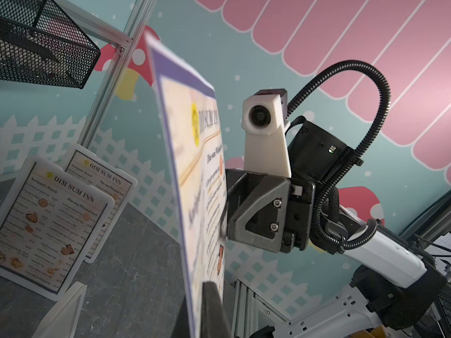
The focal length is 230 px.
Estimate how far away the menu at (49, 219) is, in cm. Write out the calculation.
Actual size ≈ 22.0 cm
Endpoints: (16, 282), (73, 176)
Size in pixels = √((73 - 16)² + (282 - 176)²) = 120 px
Distance = focal length · actual size / size in pixels = 230 · 22.0 / 120 = 42.2 cm
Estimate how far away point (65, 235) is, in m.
0.43
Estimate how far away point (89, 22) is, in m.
0.56
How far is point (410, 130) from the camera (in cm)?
59.9
